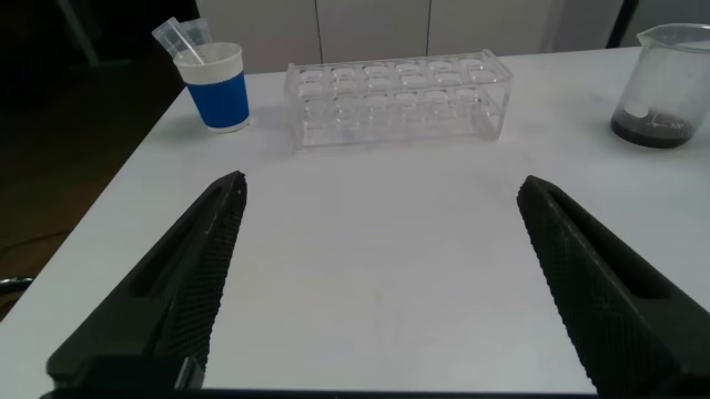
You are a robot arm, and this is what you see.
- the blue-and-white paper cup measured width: 6 centimetres
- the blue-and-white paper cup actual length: 10 centimetres
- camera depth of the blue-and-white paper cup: 40 centimetres
